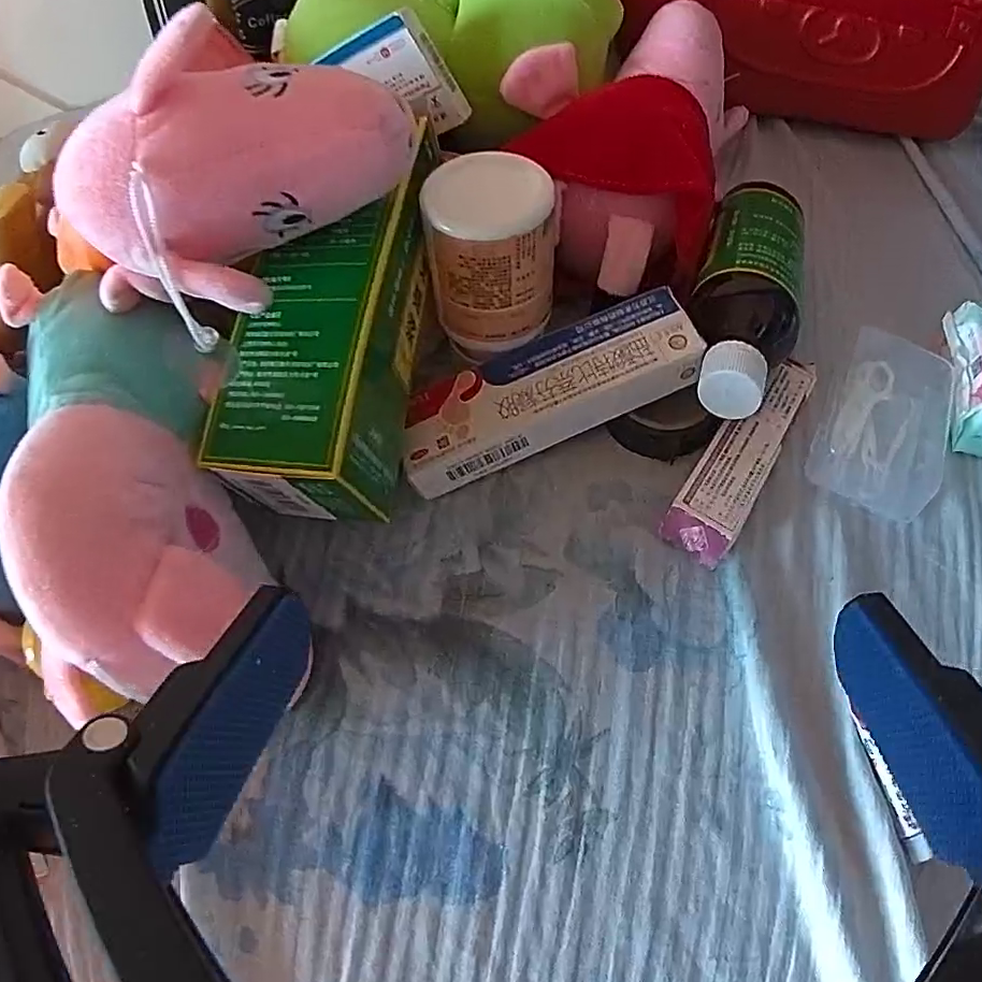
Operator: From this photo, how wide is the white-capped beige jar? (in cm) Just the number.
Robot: 4.8
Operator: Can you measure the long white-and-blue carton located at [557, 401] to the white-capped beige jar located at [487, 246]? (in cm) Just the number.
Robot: 7.0
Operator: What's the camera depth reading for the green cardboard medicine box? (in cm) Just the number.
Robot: 20.4
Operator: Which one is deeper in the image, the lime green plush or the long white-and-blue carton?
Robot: lime green plush
